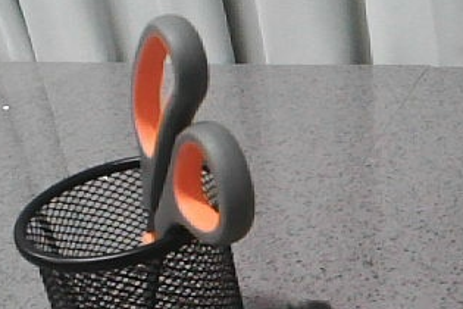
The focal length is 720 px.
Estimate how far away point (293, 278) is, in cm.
40.1
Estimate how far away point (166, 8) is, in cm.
77.2
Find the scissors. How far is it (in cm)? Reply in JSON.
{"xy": [181, 150], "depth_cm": 24.0}
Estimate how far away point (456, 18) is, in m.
0.67
